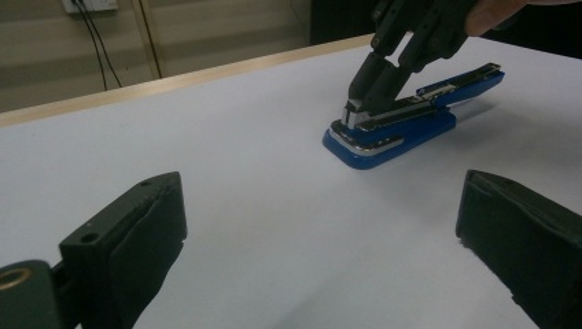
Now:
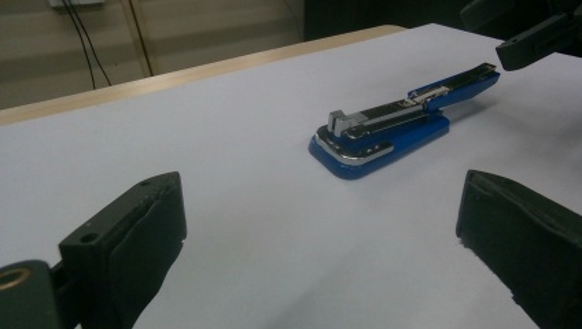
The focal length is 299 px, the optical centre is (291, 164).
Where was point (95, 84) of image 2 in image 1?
[106, 86]
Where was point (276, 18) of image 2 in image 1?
[283, 24]
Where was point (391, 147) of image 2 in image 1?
[402, 139]
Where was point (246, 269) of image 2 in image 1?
[268, 247]
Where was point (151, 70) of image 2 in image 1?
[161, 74]
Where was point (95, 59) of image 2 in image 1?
[107, 63]
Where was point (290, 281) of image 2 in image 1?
[310, 258]
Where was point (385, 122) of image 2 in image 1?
[395, 117]
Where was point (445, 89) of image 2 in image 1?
[452, 87]
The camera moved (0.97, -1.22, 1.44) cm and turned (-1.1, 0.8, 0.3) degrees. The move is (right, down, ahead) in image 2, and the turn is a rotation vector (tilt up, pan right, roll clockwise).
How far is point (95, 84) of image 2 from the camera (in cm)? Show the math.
In image 1: (106, 86)
Lens distortion: small
Corrected for the turn = (106, 86) rotated by (1.1, -0.8, -0.3) degrees = (99, 80)
Parallax in x = 99 - 95 = 4 px, too small to triangulate
Depth: about 120.3 cm
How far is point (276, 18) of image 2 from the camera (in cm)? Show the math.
In image 1: (283, 24)
Lens distortion: small
Corrected for the turn = (283, 24) rotated by (1.1, -0.8, -0.3) degrees = (278, 17)
Parallax in x = 278 - 276 = 2 px, too small to triangulate
Depth: about 158.5 cm
